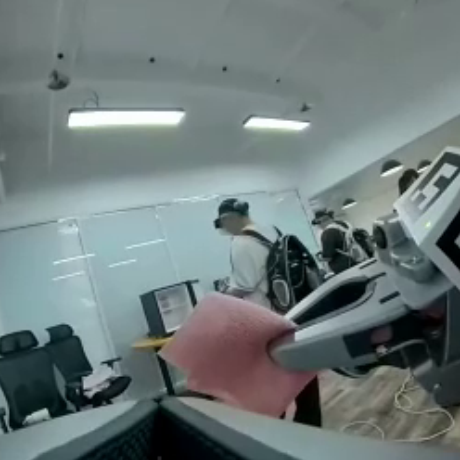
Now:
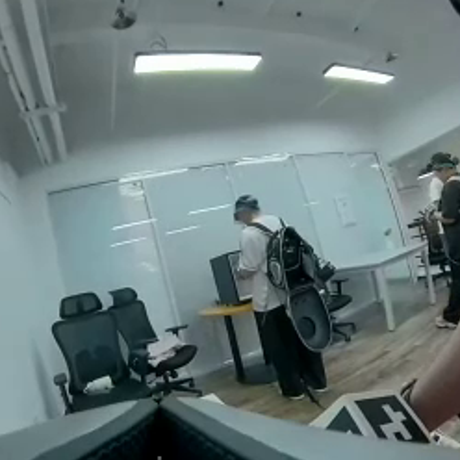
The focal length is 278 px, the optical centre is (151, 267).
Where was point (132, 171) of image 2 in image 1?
[68, 212]
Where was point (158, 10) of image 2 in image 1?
[93, 66]
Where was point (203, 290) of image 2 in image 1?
[133, 324]
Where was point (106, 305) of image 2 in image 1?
[42, 341]
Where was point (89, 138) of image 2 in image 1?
[27, 181]
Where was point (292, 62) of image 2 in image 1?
[213, 115]
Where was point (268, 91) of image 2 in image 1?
[192, 140]
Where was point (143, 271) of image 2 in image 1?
[80, 306]
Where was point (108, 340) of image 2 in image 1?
[45, 374]
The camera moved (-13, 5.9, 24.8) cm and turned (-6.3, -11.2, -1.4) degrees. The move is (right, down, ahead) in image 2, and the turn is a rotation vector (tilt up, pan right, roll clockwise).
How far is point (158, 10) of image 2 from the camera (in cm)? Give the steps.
Match in image 1: (93, 66)
Lens distortion: too large to triangulate
Depth ≈ 216.3 cm
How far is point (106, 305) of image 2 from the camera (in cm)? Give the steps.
Match in image 1: (42, 341)
Lens distortion: too large to triangulate
Depth ≈ 293.7 cm
